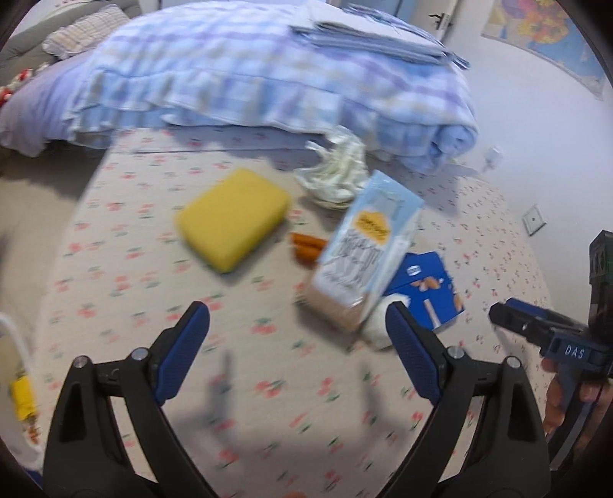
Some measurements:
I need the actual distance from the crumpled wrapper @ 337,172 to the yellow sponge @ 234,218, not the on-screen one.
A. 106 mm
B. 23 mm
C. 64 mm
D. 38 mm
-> A.
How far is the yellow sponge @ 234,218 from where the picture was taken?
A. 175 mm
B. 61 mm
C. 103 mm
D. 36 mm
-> A.
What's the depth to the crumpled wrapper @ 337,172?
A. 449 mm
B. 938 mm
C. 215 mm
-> C.
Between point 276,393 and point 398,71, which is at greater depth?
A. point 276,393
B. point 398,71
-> B.
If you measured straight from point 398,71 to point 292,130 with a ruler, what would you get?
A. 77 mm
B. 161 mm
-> B.
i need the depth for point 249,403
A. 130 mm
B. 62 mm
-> A.
